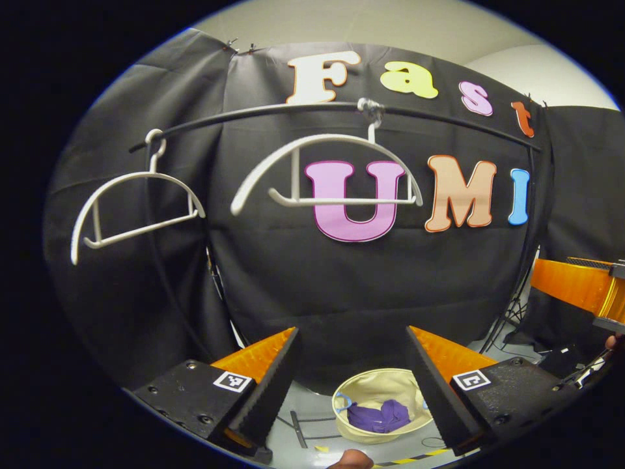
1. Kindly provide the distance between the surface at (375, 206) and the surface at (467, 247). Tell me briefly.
Roughly 421 mm in a straight line.
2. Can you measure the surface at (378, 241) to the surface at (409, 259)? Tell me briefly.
Best guess: 137 mm.
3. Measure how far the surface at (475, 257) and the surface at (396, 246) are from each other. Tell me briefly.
Around 365 mm, point to point.
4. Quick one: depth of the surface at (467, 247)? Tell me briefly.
633 mm, roughly.
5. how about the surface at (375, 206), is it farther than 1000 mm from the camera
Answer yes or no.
no
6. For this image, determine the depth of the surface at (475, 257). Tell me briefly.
Depth: 634 mm.
